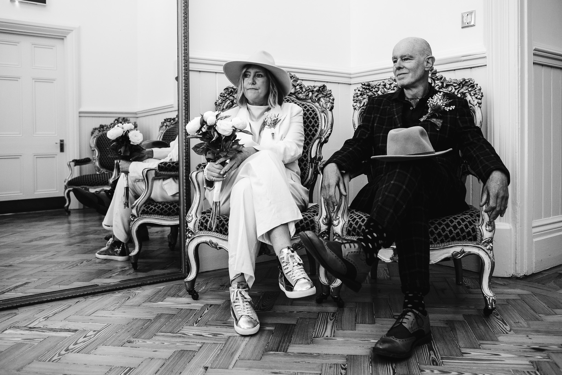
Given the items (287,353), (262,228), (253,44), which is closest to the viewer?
(287,353)

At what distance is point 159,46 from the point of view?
2.85 metres

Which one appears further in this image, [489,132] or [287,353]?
[489,132]

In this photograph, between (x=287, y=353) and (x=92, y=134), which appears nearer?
(x=287, y=353)

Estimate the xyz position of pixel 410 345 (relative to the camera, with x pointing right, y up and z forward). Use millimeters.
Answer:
(486, -595, 1736)

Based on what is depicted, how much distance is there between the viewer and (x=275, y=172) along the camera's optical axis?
2.19 meters

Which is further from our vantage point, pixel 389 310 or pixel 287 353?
pixel 389 310

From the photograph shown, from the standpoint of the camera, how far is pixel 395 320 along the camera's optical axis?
2.06 meters

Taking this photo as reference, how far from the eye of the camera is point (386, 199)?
184 centimetres

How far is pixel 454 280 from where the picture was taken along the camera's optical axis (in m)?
2.77

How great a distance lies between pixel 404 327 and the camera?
5.82 ft

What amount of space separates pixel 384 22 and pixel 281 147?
5.14 ft

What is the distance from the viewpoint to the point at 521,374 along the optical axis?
1.58 metres

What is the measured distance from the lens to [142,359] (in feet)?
5.66

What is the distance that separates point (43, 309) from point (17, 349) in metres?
0.52

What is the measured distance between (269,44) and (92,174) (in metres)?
1.52

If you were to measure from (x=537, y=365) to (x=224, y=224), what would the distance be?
148 centimetres

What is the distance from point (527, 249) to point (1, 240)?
9.97ft

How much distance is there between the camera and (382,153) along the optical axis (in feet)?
7.94

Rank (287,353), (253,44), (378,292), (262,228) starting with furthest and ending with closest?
(253,44) → (378,292) → (262,228) → (287,353)

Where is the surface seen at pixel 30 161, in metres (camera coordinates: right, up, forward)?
(-1.36, 0.14, 2.50)

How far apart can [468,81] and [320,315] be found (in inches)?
60.4

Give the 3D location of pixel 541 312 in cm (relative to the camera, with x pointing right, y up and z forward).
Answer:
(122, -59, 217)
